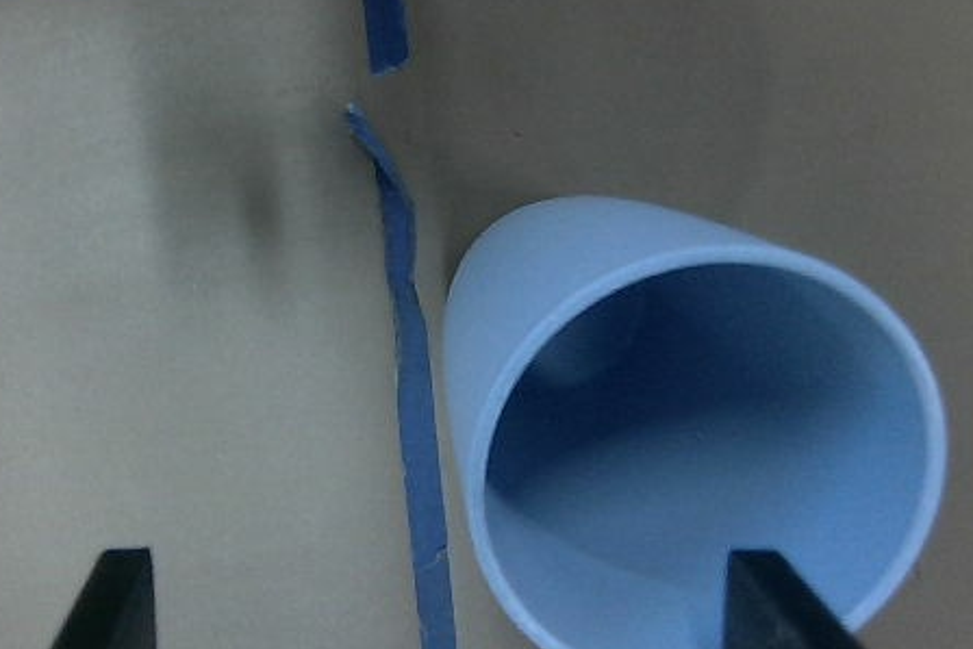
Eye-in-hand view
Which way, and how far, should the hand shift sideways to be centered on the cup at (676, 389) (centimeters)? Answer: right by 6.6 centimeters
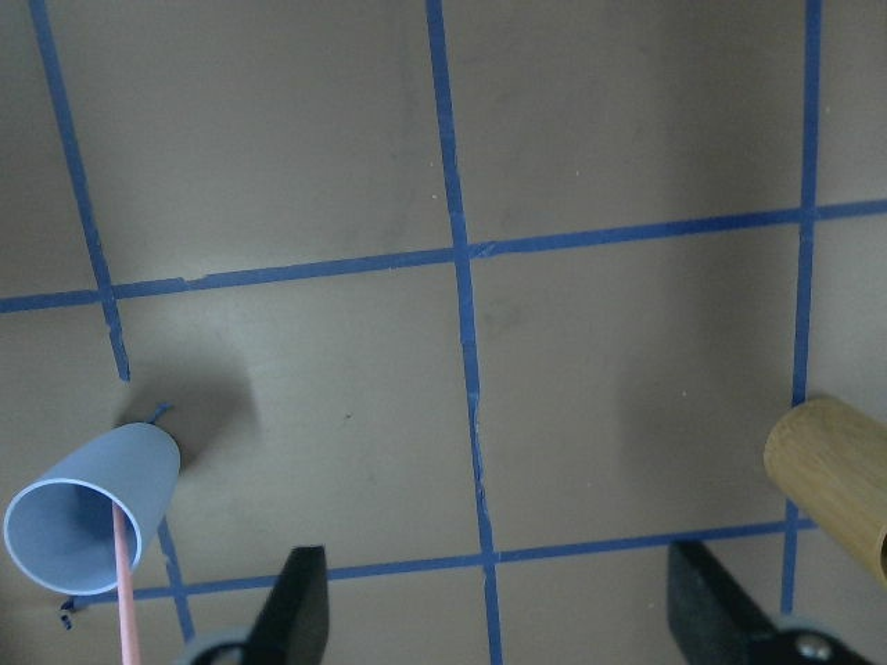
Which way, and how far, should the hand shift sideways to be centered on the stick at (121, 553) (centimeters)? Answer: left by 20.6 centimeters
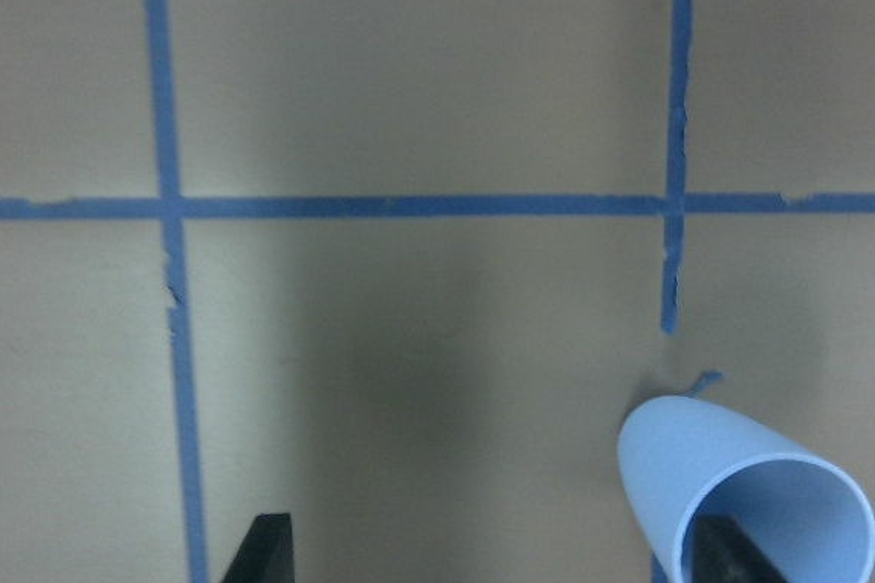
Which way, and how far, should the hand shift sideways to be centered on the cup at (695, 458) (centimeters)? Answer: right by 9.0 centimeters
